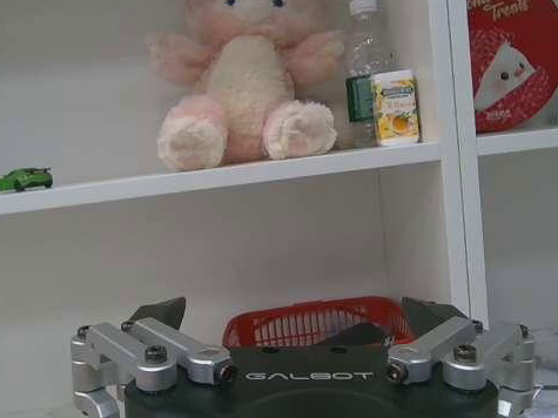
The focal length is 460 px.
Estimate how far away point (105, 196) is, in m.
0.450
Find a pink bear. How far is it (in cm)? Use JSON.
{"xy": [264, 44], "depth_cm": 56.4}
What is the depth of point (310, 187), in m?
0.700
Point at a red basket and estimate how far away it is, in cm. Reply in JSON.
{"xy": [301, 323], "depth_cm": 71.0}
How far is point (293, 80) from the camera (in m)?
0.581
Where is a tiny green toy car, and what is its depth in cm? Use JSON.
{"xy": [22, 179], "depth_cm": 49.6}
